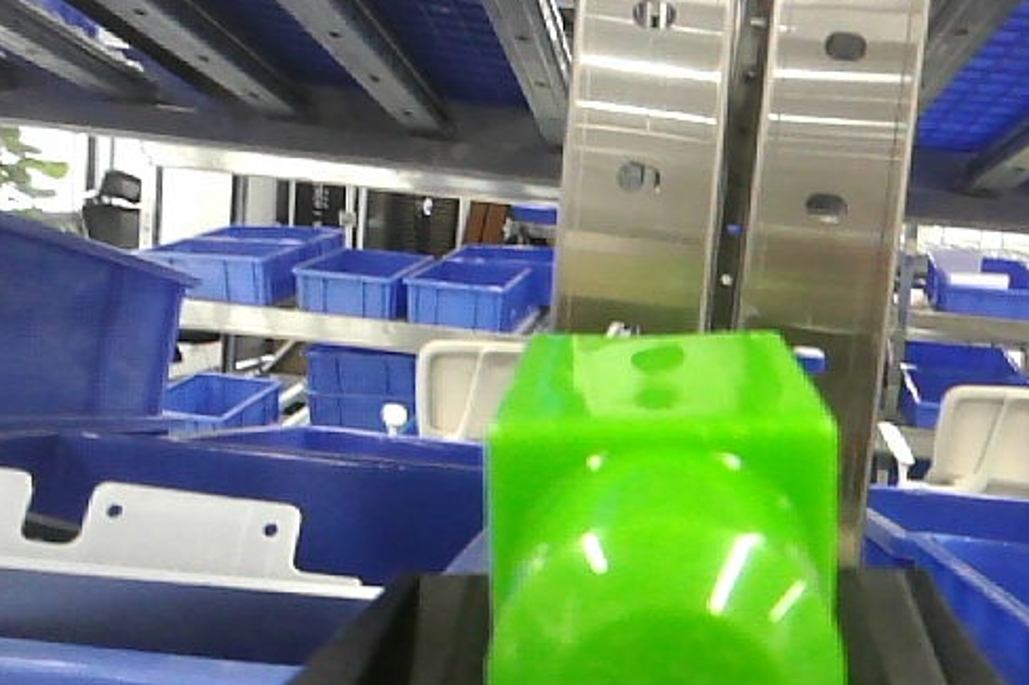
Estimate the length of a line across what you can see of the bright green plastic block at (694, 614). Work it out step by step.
Real span ≈ 2.9 cm
Edges: (496, 614), (831, 614)
Span in the image = 831 - 496 = 335 px
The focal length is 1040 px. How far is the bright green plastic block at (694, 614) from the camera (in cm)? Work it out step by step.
Depth = focal length * real span / span in the image = 1040 * 2.9 / 335 = 9.0 cm
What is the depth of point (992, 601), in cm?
45.6
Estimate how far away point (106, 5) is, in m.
0.73
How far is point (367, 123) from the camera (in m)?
0.96
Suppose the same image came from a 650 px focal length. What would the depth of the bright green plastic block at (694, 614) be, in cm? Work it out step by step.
Depth = focal length * real span / span in the image = 650 * 2.9 / 335 = 5.6 cm
